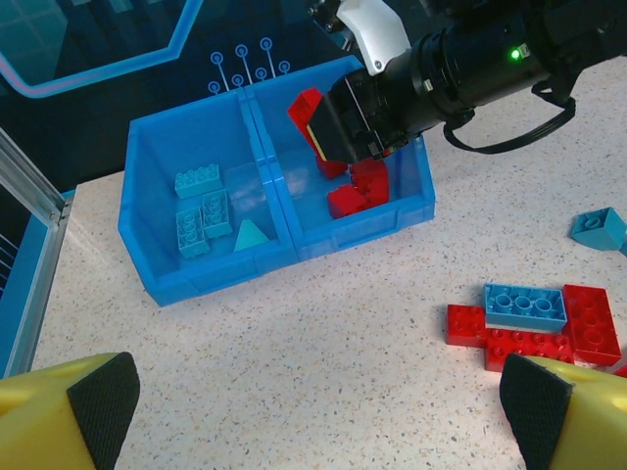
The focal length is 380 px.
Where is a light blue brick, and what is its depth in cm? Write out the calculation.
Location: (203, 180)
Edges: (175, 187), (220, 175)
Size in the image = sqrt((220 - 175)**2 + (187 - 175)**2) = 47 px
Real size ~ 6.3 cm
Depth = focal length * real size / size in the image = 380 * 6.3 / 47 = 50.9 cm
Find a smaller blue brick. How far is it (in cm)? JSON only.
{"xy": [519, 307], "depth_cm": 33.4}
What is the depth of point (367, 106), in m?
0.281
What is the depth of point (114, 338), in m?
0.410
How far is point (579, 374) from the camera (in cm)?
7.7
